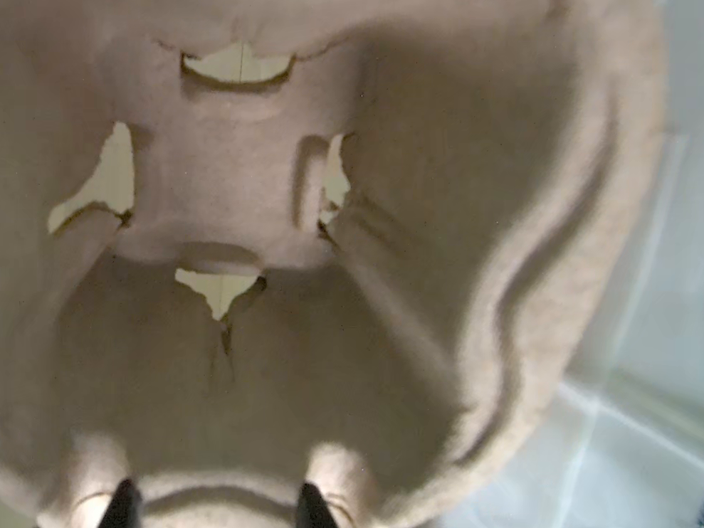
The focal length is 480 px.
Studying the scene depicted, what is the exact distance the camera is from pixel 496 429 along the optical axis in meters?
0.09

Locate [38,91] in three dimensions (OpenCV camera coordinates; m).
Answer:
(-0.046, -0.024, 0.060)

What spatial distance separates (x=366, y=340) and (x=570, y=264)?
0.04 m

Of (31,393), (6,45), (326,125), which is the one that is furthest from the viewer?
(326,125)

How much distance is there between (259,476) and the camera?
90 mm

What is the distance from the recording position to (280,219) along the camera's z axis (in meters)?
0.10

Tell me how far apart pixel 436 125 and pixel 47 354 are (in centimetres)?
7.5

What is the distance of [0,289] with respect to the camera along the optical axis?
0.06m

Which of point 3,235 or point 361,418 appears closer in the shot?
point 3,235

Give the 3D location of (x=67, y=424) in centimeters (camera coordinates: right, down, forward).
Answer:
(-5.1, 2.8, 7.8)

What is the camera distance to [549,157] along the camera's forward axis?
0.227ft

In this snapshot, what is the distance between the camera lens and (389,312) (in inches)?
3.76

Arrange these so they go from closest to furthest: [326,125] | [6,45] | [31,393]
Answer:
[6,45], [31,393], [326,125]

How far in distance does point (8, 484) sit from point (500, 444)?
8.2 centimetres

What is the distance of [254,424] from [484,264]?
0.05 meters

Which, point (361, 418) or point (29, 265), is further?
point (361, 418)

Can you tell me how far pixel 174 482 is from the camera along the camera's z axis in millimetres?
83

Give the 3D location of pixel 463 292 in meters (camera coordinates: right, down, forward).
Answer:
(0.015, 0.004, 0.082)

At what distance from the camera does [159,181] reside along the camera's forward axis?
9.1cm

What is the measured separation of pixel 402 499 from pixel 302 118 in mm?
68

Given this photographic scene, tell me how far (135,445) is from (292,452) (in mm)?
30

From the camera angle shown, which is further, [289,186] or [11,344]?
[289,186]

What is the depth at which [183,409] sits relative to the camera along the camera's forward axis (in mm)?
91
